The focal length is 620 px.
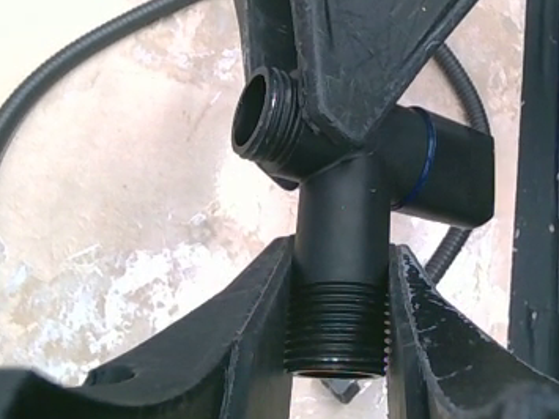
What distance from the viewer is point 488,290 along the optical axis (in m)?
0.40

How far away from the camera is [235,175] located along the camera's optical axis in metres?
0.43

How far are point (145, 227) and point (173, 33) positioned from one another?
0.491ft

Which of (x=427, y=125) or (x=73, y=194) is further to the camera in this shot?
(x=73, y=194)

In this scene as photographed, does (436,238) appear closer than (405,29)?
No

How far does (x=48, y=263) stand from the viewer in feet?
1.33

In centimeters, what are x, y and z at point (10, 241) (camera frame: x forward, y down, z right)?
(41.0, 1.9, -16.4)

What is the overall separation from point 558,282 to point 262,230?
8.16 inches

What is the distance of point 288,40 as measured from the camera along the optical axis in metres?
0.14

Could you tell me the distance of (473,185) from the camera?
0.479 ft

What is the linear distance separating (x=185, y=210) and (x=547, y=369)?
260mm

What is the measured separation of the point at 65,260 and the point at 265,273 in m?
0.31

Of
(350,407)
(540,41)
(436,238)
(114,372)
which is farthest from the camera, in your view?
(540,41)

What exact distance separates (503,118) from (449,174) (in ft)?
1.10

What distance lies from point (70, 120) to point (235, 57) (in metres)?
0.12

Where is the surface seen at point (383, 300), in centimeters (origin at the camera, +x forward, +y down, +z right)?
(12.6, 1.8, 2.1)

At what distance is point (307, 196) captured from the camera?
0.448 feet

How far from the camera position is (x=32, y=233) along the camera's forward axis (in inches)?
16.21

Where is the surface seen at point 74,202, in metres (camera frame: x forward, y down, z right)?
(0.419, -0.006, -0.130)

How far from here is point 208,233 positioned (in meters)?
0.41

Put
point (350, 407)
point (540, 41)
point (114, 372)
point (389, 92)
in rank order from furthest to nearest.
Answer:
point (540, 41) > point (350, 407) > point (389, 92) > point (114, 372)

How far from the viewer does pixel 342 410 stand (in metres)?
0.38

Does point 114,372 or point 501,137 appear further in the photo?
point 501,137
